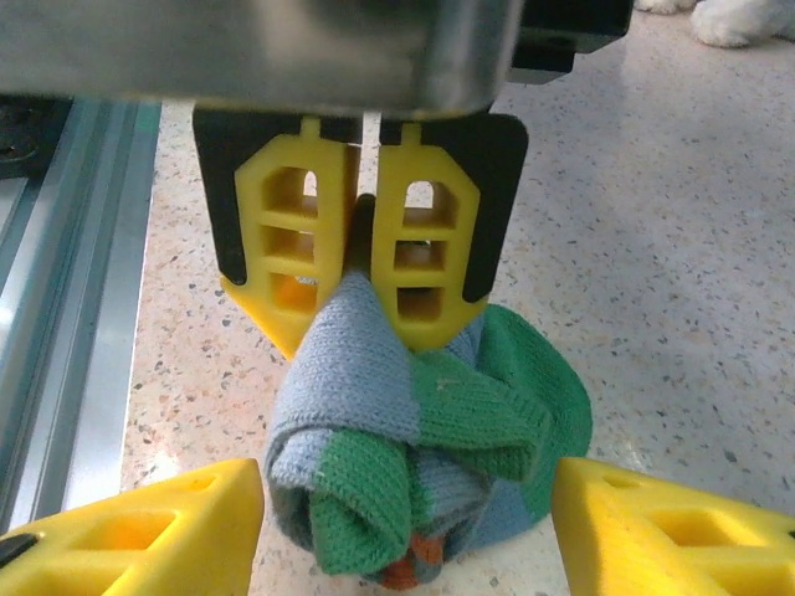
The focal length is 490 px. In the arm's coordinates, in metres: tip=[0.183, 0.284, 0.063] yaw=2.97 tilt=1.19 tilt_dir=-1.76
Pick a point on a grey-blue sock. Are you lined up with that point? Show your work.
Grey-blue sock: pixel (422, 435)
Going straight down, the gripper lands at: (406, 483)
Gap right in the picture ≈ 0.002 m
Gap up in the picture ≈ 0.002 m
Picture right, in the arm's axes = (cos(yaw), sin(yaw)) = (cos(2.97), sin(2.97)) = (-0.985, 0.171)
Picture up, in the arm's axes = (-sin(yaw), cos(yaw)) = (-0.171, -0.985)
Move = gap right × picture right + gap up × picture up = 0.002 × (-0.985, 0.171) + 0.002 × (-0.171, -0.985) = (-0.002, -0.002) m
New position = tip + move = (0.183, 0.284) + (-0.002, -0.002) = (0.181, 0.282) m
Length of the move = √((-0.002)² + (-0.002)²) = 0.003 m
Lined up (within 0.02 m)? 0.003 < 0.02, so yes
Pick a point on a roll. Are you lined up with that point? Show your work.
Roll: pixel (367, 317)
Going straight down, the gripper lands at: (406, 483)
Gap right in the picture ≈ -0.008 m
Gap up in the picture ≈ 0.025 m
Picture right, in the arm's axes = (cos(yaw), sin(yaw)) = (cos(2.97), sin(2.97)) = (-0.985, 0.171)
Picture up, in the arm's axes = (-sin(yaw), cos(yaw)) = (-0.171, -0.985)
Move = gap right × picture right + gap up × picture up = -0.008 × (-0.985, 0.171) + 0.025 × (-0.171, -0.985) = (0.004, -0.026) m
New position = tip + move = (0.183, 0.284) + (0.004, -0.026) = (0.187, 0.258) m
Length of the move = √(0.004² + (-0.026)²) = 0.026 m
Lined up (within 0.02 m)? 0.026 ≥ 0.02, so no
